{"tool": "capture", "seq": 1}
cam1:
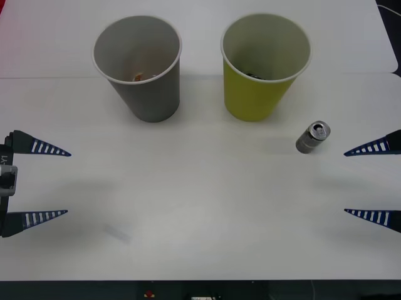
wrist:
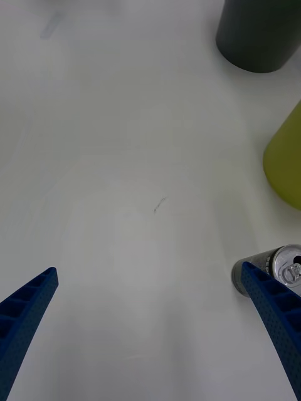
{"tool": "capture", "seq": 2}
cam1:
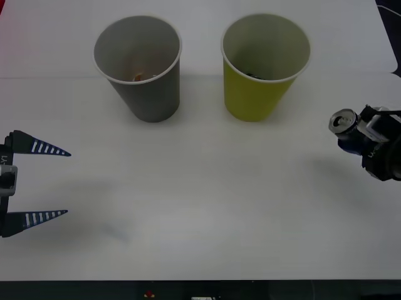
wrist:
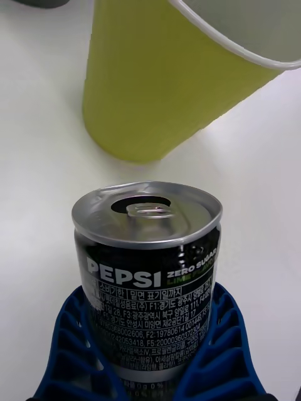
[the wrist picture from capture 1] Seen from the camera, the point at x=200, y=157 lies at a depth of 39.1 cm.
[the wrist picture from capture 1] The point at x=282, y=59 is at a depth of 45.9 cm.
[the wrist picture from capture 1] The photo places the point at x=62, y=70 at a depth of 40.4 cm.
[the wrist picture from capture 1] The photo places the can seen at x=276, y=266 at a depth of 24.1 cm.
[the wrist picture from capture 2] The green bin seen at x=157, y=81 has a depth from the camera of 21.2 cm.
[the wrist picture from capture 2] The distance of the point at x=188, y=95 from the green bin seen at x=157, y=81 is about 3.0 cm.
